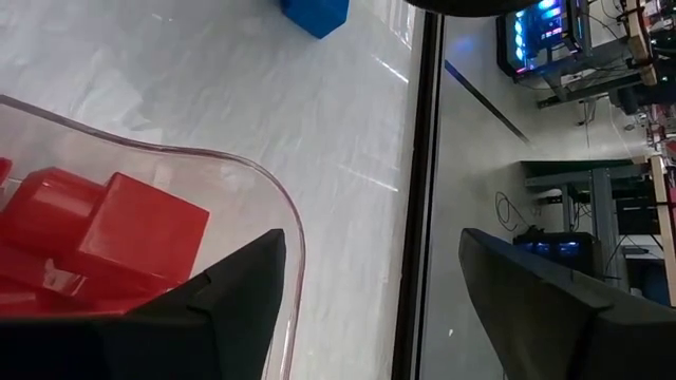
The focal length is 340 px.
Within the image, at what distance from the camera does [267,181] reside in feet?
0.782

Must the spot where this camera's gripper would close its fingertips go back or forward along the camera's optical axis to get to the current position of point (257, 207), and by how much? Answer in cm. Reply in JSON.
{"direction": "forward", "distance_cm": 12.1}

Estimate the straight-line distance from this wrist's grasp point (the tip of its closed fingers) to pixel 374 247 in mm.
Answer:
195

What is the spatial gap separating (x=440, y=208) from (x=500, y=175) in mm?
898

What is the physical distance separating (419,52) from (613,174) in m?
2.847

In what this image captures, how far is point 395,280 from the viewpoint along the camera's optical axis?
0.313 metres

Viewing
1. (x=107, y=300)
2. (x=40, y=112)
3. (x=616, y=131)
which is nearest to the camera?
(x=107, y=300)

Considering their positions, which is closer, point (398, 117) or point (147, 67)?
point (147, 67)

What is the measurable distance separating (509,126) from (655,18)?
1.328 meters

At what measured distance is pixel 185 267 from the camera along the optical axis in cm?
13.4

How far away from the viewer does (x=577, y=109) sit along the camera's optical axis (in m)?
3.999

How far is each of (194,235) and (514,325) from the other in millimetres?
119

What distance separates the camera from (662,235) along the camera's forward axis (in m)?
2.129

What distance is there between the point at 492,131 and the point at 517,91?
73.2 cm

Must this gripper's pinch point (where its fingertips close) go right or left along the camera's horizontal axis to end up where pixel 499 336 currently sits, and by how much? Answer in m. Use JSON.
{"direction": "right", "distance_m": 0.029}

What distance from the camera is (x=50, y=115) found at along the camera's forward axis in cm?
16.2

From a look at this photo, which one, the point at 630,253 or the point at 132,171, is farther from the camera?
the point at 630,253

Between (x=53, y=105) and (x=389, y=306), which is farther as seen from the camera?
(x=389, y=306)

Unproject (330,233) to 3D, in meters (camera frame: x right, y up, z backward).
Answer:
(-0.006, -0.034, -0.269)

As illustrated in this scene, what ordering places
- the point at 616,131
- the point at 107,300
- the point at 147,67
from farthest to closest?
the point at 616,131, the point at 147,67, the point at 107,300

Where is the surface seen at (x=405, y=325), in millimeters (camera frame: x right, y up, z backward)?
(60, -120, -303)

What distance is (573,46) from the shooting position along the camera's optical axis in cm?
265.4

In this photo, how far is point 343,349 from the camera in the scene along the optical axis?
10.39 inches

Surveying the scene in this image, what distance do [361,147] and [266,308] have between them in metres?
0.230

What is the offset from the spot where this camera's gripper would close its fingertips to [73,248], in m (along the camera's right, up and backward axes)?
(-0.097, 0.000, -0.001)

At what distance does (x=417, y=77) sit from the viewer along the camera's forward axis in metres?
0.379

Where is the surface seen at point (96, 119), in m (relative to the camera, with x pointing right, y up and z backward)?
(-0.124, 0.037, -0.174)
